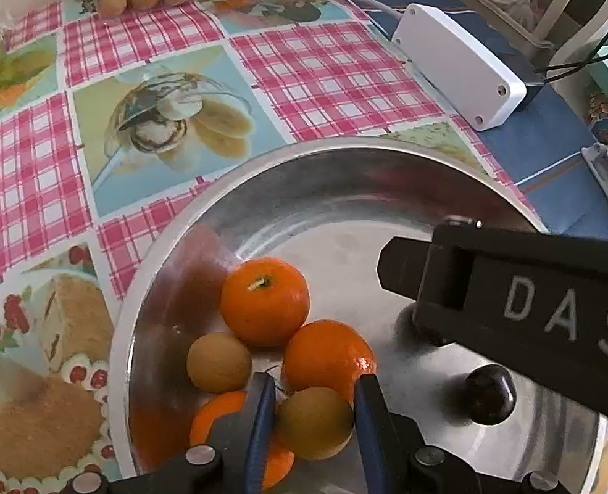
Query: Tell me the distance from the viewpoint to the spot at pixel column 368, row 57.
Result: 27.5 centimetres.
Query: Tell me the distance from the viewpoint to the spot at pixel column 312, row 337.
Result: 14.2 centimetres.
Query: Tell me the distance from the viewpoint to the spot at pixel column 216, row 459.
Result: 7.0 centimetres.
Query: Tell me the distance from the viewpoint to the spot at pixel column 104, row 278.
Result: 16.7 centimetres.
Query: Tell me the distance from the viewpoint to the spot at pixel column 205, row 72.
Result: 23.9 centimetres.
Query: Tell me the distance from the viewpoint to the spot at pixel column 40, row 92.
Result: 21.3 centimetres.
